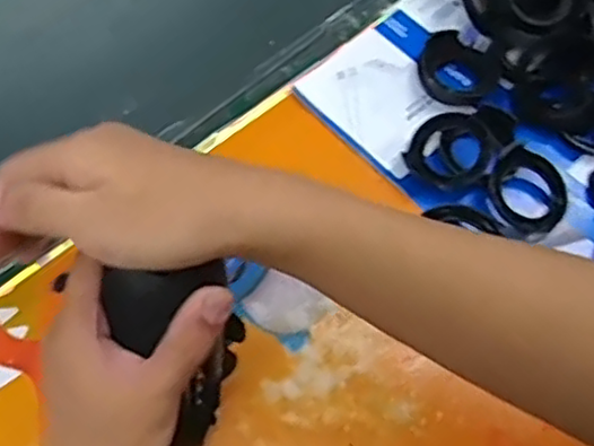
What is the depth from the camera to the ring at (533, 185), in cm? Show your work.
Edges: (495, 161), (560, 223)
Physical size across the line of sight ≈ 6.7 cm
Size in the image = √((560 − 495)² + (223 − 161)²) = 90 px
Focal length ≈ 720 px
Depth = focal length × physical size ÷ size in the image = 720 × 6.7 ÷ 90 = 53.6 cm
